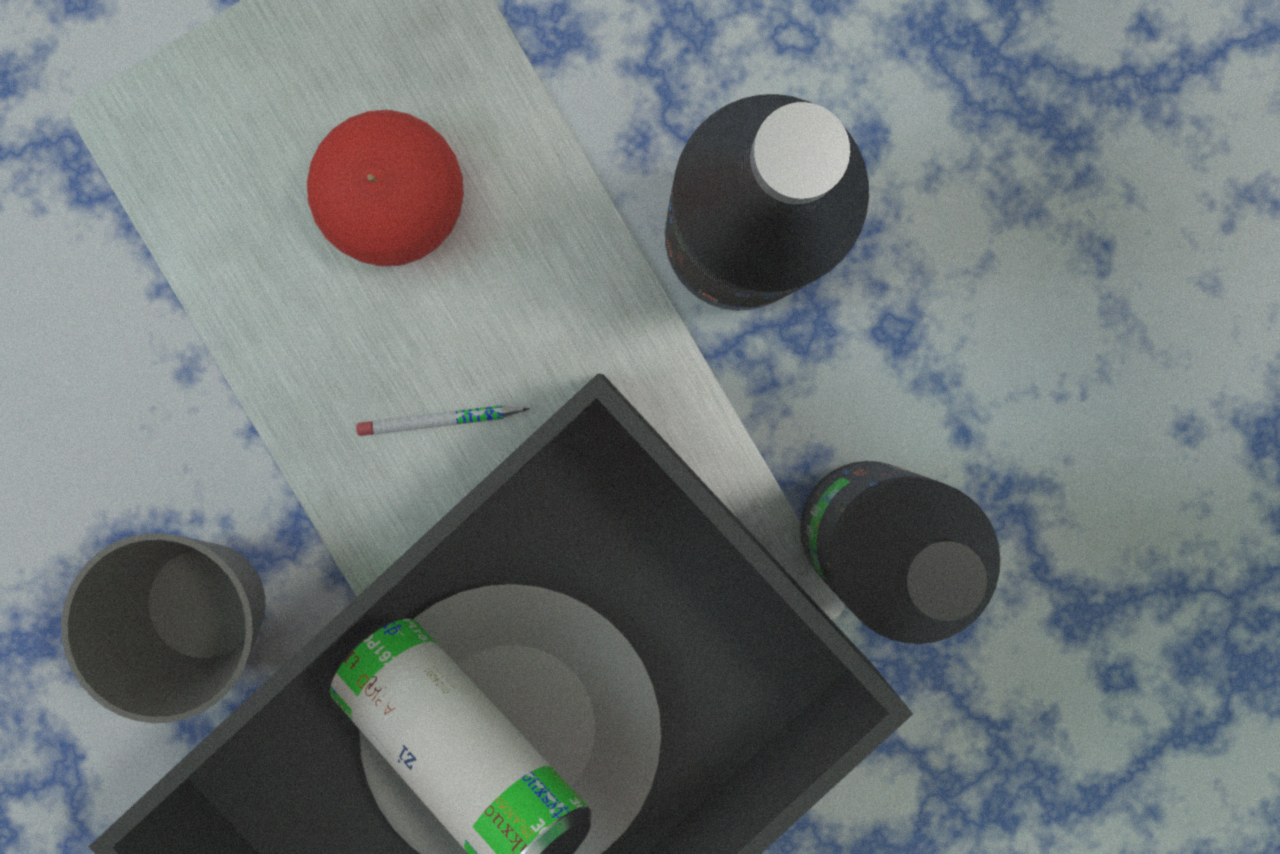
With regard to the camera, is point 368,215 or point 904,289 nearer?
point 368,215

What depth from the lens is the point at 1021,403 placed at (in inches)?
31.53

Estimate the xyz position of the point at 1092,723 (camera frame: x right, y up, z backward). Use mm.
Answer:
(230, -151, -806)

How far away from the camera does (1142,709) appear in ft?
2.645

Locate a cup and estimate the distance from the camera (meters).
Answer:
(161, 625), 0.800 meters

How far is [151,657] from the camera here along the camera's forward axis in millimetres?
780

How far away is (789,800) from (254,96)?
43.0 cm

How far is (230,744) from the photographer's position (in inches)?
31.51

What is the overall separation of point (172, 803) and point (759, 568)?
0.313 meters

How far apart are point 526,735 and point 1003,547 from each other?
25.9cm

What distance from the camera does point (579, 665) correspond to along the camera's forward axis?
793mm

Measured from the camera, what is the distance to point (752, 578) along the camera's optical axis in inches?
31.42

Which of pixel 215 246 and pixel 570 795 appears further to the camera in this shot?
pixel 215 246

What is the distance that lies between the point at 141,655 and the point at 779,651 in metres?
0.315

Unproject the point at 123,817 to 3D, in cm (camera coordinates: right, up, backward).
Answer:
(-22.3, -16.8, -68.3)

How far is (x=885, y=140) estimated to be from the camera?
31.36 inches

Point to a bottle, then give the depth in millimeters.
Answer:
(764, 201), 534 millimeters

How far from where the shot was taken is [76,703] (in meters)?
0.805

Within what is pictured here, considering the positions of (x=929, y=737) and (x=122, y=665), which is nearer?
(x=122, y=665)
